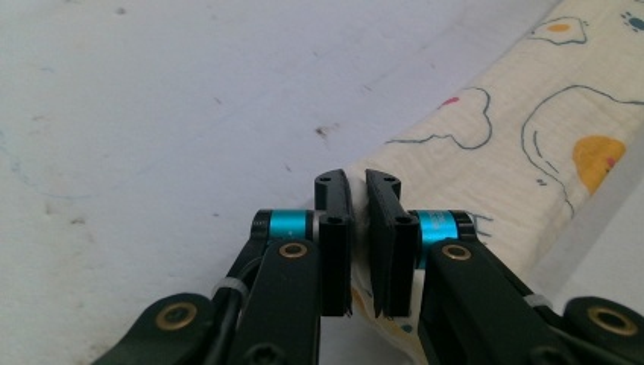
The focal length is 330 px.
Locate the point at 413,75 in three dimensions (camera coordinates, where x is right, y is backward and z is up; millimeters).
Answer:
(54, -194, 63)

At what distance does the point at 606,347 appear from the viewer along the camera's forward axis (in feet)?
0.16

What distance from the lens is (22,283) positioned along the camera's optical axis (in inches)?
4.92

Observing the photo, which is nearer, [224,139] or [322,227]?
[322,227]

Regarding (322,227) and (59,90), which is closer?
(322,227)

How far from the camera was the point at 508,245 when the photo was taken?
115mm

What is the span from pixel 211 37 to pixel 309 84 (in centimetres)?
7.1

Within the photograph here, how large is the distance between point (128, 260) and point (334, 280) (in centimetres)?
9.5

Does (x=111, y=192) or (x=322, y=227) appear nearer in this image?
(x=322, y=227)

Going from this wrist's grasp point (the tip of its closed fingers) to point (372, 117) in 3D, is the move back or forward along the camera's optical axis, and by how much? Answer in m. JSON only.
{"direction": "forward", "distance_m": 0.062}

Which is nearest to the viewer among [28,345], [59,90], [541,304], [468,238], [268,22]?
[541,304]

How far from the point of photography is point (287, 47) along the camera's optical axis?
20.0cm

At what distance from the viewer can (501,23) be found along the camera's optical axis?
0.740ft

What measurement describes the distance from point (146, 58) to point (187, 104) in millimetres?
45

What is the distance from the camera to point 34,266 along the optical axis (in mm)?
128

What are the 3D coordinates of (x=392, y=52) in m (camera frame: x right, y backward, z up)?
(0.043, -0.203, 0.080)

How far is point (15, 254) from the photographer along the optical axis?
0.427 ft

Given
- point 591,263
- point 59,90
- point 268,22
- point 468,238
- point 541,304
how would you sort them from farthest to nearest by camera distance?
1. point 268,22
2. point 59,90
3. point 591,263
4. point 468,238
5. point 541,304

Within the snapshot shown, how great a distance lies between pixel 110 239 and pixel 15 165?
6.3cm

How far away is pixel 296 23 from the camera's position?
212 millimetres

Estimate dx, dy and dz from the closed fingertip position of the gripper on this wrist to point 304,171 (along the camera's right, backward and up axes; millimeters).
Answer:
(-18, -44, 13)

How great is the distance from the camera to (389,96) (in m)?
0.18

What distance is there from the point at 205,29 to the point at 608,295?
0.814 feet

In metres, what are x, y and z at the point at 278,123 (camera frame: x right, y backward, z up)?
(-0.022, -0.170, 0.030)

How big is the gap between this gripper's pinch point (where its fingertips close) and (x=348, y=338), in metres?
0.05

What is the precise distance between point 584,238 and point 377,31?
6.37 inches

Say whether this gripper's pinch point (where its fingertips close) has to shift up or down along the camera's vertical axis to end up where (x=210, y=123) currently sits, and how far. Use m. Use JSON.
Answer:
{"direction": "up", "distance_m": 0.037}
